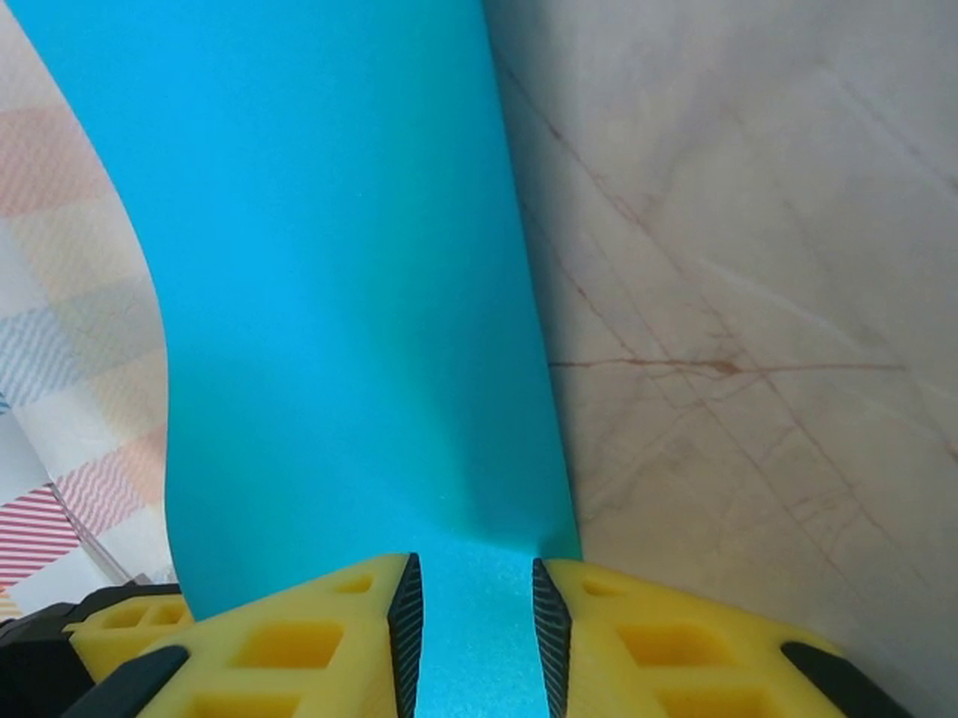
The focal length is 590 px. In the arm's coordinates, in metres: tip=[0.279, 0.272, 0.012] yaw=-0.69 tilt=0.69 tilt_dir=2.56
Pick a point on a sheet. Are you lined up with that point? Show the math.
Sheet: pixel (330, 299)
Where the gripper would land if it went straight down: (489, 574)
Offset right in the image ≈ -0.030 m
Offset up in the image ≈ 0.040 m
Image right, in the arm's axes = (cos(yaw), sin(yaw)) = (cos(-0.69), sin(-0.69)) = (0.771, -0.637)
Image up, in the arm's axes = (-sin(yaw), cos(yaw)) = (0.637, 0.771)
Move = offset right × image right + offset up × image up = -0.030 × (0.771, -0.637) + 0.040 × (0.637, 0.771) = (0.002, 0.050) m
Goal = tip + move = (0.279, 0.272) + (0.002, 0.050) = (0.281, 0.322) m
Length of the move = √(0.002² + 0.050²) = 0.050 m
Lined up (within 0.02 m)? 0.050 ≥ 0.02, so no
